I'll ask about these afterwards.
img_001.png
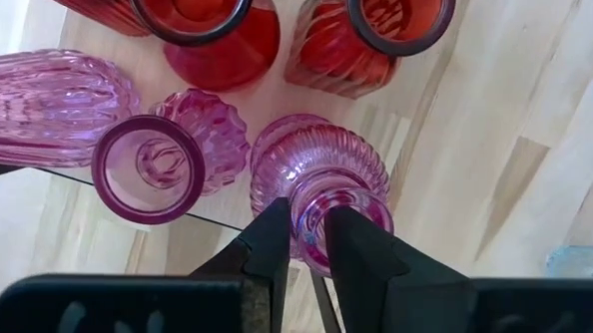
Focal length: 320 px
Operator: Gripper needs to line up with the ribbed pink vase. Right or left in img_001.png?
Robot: left
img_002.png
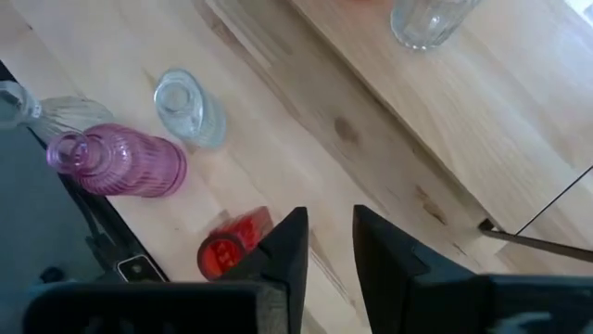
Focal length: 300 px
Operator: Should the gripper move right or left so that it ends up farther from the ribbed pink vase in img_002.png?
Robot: right
